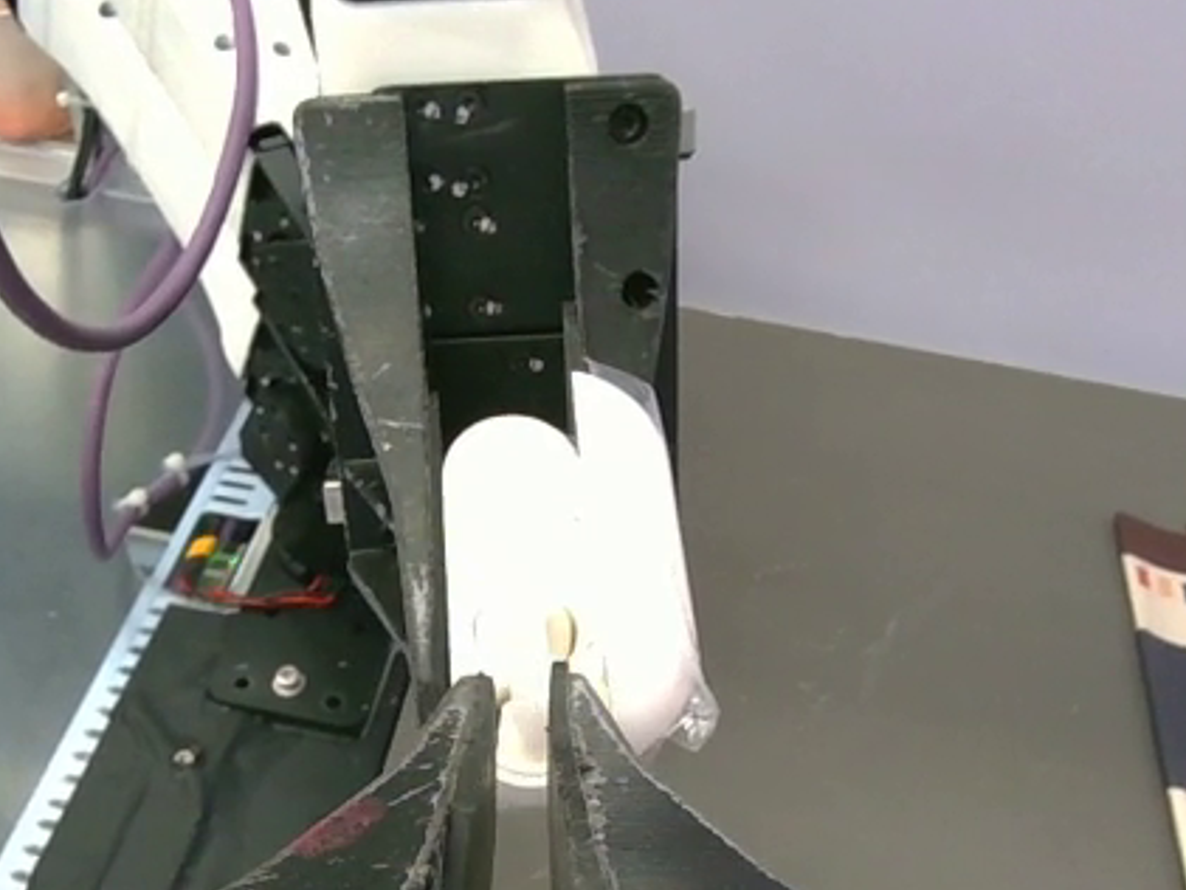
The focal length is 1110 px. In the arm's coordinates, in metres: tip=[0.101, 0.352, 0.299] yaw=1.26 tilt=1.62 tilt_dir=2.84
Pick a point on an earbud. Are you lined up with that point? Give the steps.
Earbud: at (559, 629)
Spot straight below the gripper: (511, 758)
Gap right in the picture ≈ 0.005 m
Gap up in the picture ≈ 0.020 m
Picture right, in the arm's axes = (cos(yaw), sin(yaw)) = (cos(1.26), sin(1.26)) = (0.306, 0.952)
Picture up, in the arm's axes = (-sin(yaw), cos(yaw)) = (-0.952, 0.306)
Move = gap right · picture right + gap up · picture up = 0.005 · (0.306, 0.952) + 0.020 · (-0.952, 0.306) = (-0.018, 0.011) m
Target = tip + move = (0.101, 0.352) + (-0.018, 0.011) = (0.083, 0.363) m
Distance to move = √((-0.018)² + 0.011²) = 0.021 m
Lined up (within 0.02 m)? 0.021 ≥ 0.02, so no
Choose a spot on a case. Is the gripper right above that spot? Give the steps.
Case: at (559, 528)
Spot straight below the gripper: (511, 758)
Gap right in the picture ≈ 0.005 m
Gap up in the picture ≈ 0.039 m
Picture right, in the arm's axes = (cos(yaw), sin(yaw)) = (cos(1.26), sin(1.26)) = (0.306, 0.952)
Picture up, in the arm's axes = (-sin(yaw), cos(yaw)) = (-0.952, 0.306)
Move = gap right · picture right + gap up · picture up = 0.005 · (0.306, 0.952) + 0.039 · (-0.952, 0.306) = (-0.036, 0.017) m
Target = tip + move = (0.101, 0.352) + (-0.036, 0.017) = (0.065, 0.369) m
Distance to move = √((-0.036)² + 0.017²) = 0.040 m
Lined up (within 0.02 m)? 0.040 ≥ 0.02, so no
